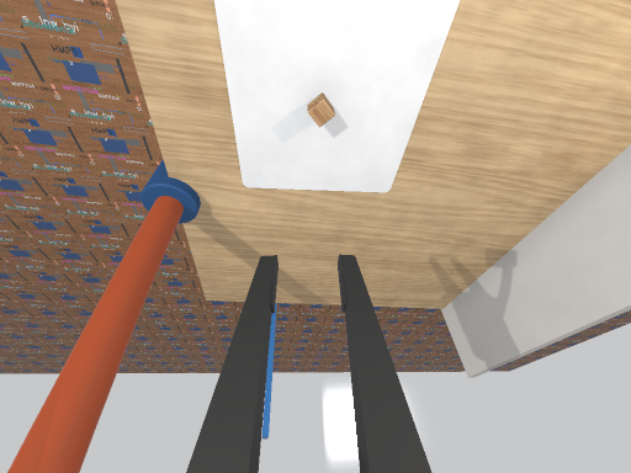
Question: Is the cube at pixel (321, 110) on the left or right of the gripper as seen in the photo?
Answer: Right.

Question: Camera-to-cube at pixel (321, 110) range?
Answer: 0.327m.

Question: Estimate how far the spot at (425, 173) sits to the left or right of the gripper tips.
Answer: 0.200m to the right.

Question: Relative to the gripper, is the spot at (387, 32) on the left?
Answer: No.

